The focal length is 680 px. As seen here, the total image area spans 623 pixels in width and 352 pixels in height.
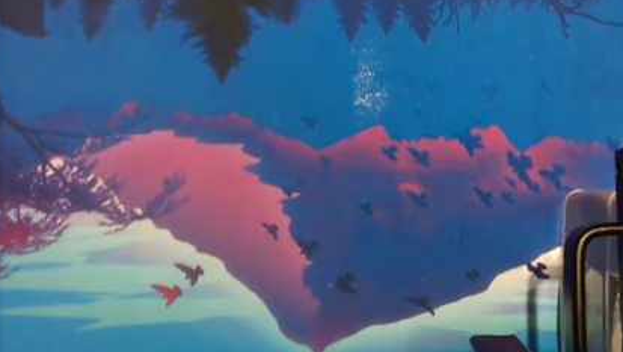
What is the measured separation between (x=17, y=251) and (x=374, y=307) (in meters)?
0.238

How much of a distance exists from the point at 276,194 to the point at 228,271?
0.197 ft

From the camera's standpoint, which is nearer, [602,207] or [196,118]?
[602,207]

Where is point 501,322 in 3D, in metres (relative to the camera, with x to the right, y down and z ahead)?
(0.125, 0.097, 0.439)

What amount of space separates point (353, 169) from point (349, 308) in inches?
3.62

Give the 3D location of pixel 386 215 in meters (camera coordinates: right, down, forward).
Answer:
(0.050, 0.026, 0.448)

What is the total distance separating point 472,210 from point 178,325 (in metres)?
0.209

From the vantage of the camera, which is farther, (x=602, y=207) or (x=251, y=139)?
(x=251, y=139)

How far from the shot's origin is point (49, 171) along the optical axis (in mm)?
470

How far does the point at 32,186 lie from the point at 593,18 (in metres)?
0.385

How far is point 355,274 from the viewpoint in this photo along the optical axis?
1.475 ft

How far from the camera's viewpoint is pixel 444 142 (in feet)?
1.462

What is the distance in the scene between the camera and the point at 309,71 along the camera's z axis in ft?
1.495

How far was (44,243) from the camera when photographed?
47.0 centimetres

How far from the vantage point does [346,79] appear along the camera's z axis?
0.453m

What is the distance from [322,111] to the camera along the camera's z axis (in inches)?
17.88

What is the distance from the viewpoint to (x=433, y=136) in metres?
0.446

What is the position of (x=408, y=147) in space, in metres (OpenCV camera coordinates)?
(0.064, -0.019, 0.448)

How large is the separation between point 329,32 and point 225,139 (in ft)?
0.324

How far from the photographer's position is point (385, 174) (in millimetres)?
449
